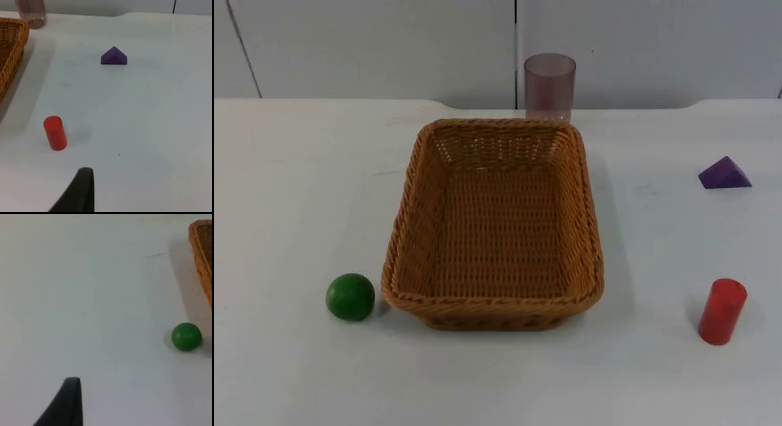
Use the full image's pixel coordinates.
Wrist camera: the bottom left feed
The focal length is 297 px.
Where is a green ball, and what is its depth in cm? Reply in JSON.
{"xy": [186, 337], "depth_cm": 44.2}
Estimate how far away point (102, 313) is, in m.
0.517
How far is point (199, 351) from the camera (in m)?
0.465
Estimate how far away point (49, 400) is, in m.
0.413
